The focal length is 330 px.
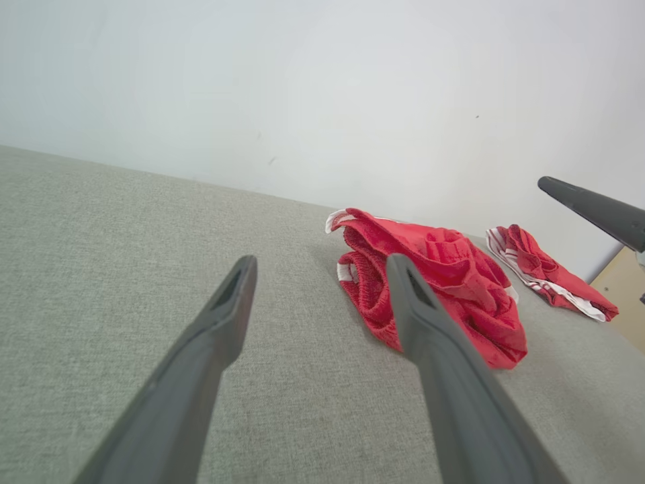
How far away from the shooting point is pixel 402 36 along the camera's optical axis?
0.505 metres

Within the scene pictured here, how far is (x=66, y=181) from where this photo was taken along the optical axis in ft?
0.929

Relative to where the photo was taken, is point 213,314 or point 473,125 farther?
point 473,125

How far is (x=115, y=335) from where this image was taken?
0.178 m

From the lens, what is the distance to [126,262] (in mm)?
223

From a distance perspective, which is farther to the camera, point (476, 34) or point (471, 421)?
point (476, 34)

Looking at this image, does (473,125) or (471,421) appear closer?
(471,421)

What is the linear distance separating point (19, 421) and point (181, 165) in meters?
0.443

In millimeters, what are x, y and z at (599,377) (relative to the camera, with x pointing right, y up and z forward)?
(286, -140, 335)

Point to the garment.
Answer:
(444, 282)

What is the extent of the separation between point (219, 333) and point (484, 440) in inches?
2.20

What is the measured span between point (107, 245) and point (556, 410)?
0.375m

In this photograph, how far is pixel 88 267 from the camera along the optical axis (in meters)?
0.208

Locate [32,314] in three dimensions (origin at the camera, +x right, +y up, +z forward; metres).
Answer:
(-0.155, -0.039, 0.169)

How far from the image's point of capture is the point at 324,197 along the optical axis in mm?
626

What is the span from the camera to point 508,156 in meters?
0.693

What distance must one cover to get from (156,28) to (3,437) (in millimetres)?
465

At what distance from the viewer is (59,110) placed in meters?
0.425
